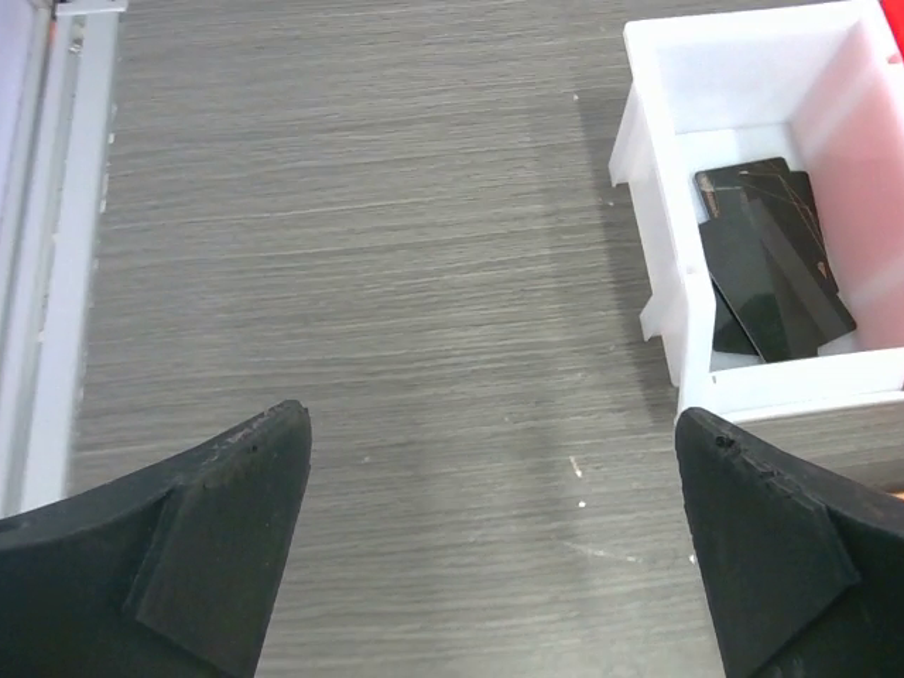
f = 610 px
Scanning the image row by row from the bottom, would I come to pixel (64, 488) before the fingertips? Yes
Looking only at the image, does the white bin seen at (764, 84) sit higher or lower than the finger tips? Higher
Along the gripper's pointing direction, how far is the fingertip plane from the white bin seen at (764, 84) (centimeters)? 22 centimeters
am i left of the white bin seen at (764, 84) Yes
